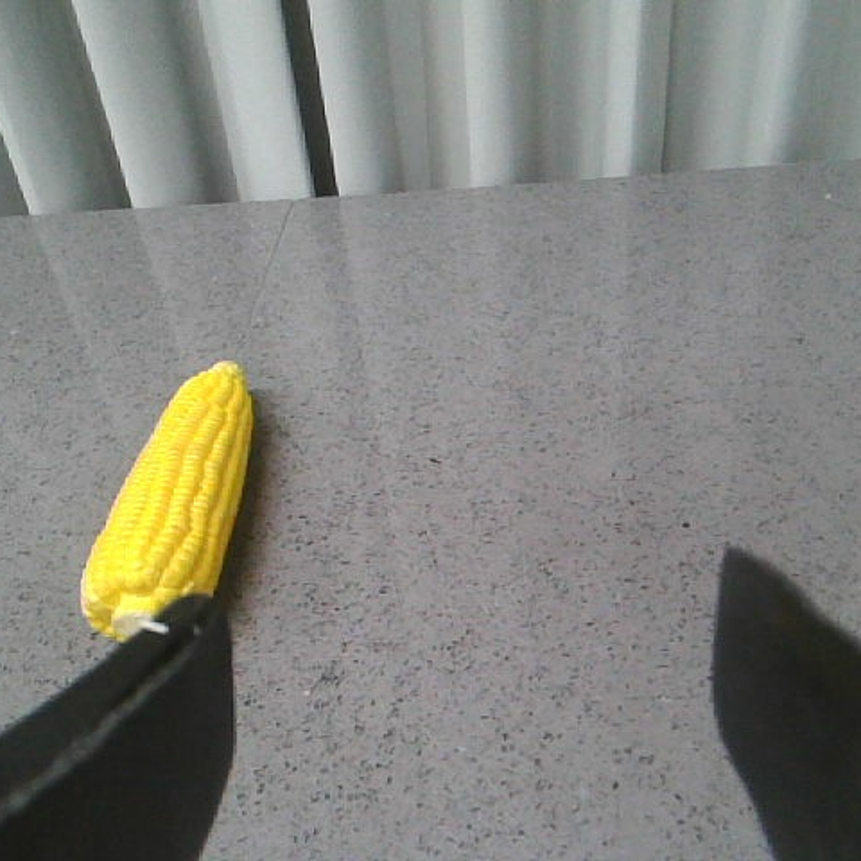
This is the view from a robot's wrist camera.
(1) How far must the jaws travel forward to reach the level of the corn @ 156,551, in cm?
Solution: That'd be 19.8 centimetres.
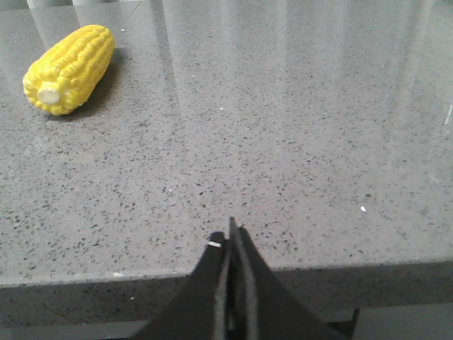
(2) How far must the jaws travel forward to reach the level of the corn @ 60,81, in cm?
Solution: That'd be 18.2 centimetres.
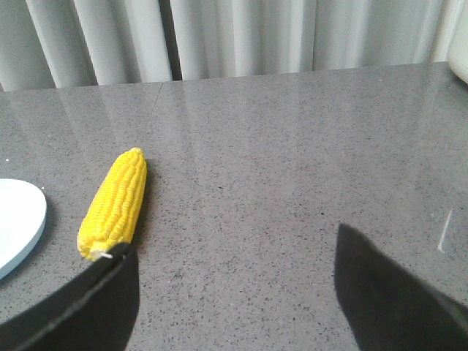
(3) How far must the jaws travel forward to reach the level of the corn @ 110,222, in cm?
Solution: That'd be 20.3 centimetres.
